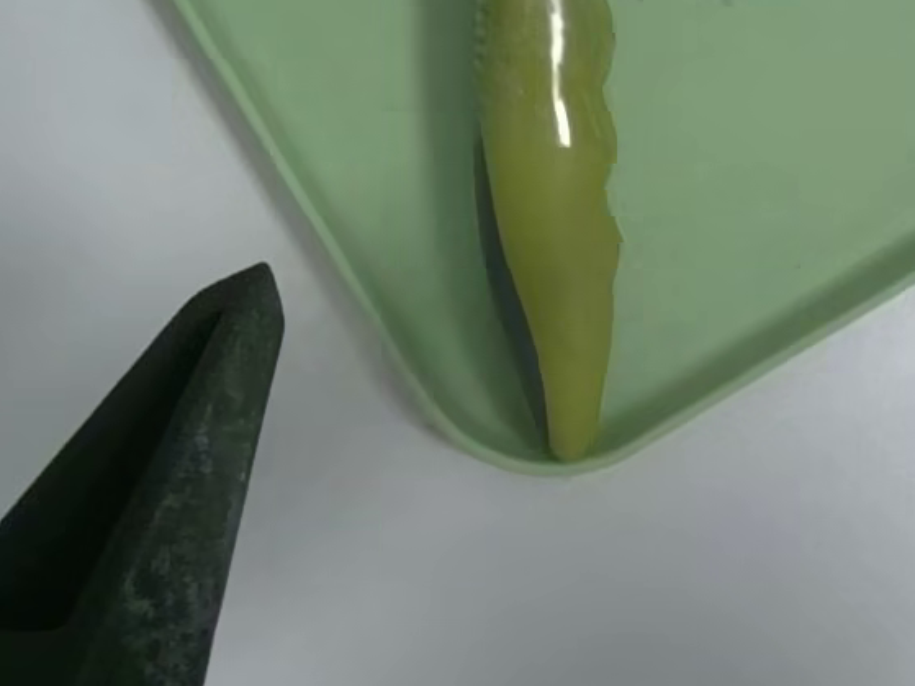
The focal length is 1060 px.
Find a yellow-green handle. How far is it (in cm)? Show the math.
Location: (545, 172)
Edge pixels: (488, 174), (609, 170)
Size in the image = √((609 − 488)² + (174 − 170)²) = 121 px
Physical size ≈ 2.5 cm
Distance = focal length × physical size / size in the image = 1060 × 2.5 / 121 = 21.9 cm
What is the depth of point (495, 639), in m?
0.250
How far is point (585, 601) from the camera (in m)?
0.251
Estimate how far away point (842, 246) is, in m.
0.248
